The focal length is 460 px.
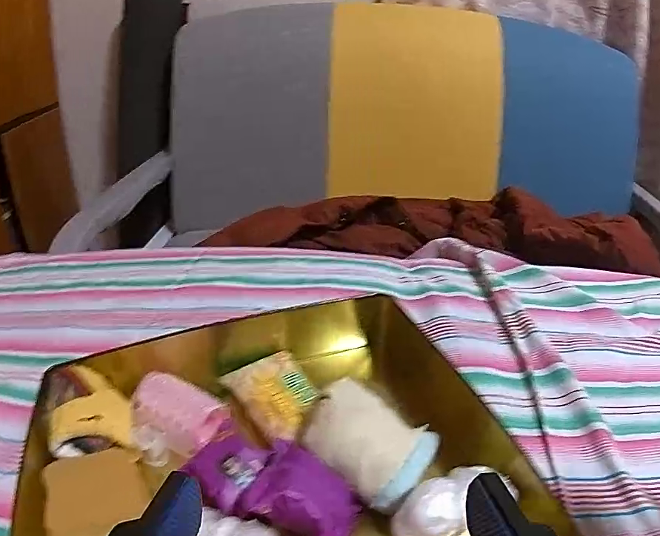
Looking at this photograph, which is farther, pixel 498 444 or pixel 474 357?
pixel 474 357

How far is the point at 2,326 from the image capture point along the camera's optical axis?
41.8 cm

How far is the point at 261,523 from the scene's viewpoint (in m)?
0.216

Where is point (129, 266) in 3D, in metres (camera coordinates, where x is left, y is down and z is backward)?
(0.242, -0.008, -0.516)

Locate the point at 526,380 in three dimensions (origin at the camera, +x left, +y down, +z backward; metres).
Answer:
(-0.160, 0.086, -0.338)

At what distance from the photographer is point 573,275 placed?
50.1cm

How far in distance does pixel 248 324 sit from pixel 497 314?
9.39 inches

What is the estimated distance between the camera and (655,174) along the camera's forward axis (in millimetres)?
956

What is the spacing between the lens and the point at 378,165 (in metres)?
0.986

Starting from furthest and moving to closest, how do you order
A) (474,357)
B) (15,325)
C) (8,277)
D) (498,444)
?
(8,277) → (15,325) → (474,357) → (498,444)

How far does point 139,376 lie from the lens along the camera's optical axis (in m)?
0.311

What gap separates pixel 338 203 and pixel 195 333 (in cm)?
46.3

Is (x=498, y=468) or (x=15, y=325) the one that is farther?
(x=15, y=325)

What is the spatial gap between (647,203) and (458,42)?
571mm

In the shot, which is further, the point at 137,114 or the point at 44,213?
the point at 44,213

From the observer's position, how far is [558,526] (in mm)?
177

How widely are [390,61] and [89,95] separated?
938 millimetres

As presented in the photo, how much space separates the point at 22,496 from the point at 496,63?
3.539ft

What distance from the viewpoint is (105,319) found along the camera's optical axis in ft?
1.383

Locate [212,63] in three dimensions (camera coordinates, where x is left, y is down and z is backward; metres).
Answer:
(0.267, -0.489, -0.970)

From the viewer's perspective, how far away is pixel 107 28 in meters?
1.128

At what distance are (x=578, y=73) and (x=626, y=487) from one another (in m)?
0.987

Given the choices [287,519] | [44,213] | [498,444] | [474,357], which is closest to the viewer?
[287,519]
